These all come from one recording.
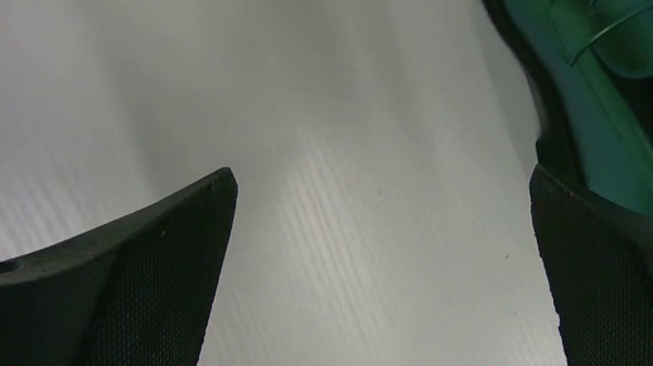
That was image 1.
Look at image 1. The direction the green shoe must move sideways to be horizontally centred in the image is left.
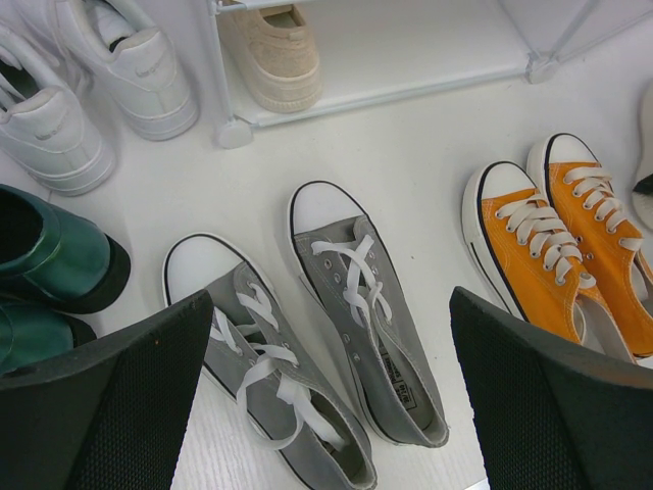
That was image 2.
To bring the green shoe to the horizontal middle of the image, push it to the right.
